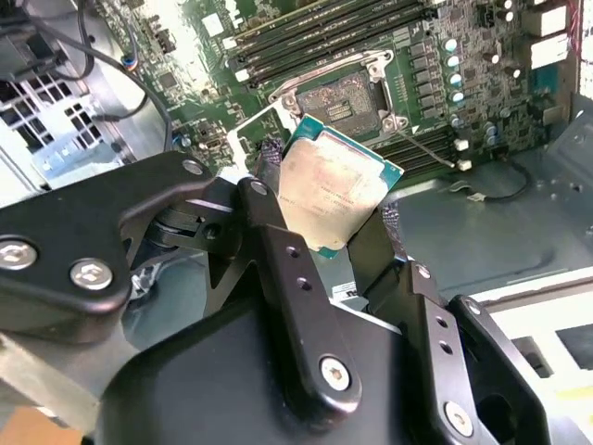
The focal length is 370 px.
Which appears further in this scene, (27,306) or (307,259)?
(307,259)

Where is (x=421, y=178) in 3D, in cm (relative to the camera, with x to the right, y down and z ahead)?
(11.5, -3.9, 33.6)

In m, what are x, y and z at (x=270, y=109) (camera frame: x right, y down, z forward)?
(-0.021, -0.092, 0.306)

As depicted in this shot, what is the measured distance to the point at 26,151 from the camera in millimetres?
248

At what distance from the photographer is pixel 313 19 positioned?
26.5cm

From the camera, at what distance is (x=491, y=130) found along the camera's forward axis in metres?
0.302

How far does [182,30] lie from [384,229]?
0.759 ft

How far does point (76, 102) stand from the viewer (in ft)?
1.015

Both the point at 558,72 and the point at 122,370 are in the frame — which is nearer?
the point at 122,370

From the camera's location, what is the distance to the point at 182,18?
10.59 inches

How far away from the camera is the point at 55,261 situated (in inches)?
2.33

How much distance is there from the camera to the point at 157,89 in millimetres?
299

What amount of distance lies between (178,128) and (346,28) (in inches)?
6.29

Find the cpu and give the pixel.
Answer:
(334, 185)

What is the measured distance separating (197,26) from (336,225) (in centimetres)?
20.9

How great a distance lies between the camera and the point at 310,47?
27.5cm

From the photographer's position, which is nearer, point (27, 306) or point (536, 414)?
point (27, 306)

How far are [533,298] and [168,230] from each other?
213 mm
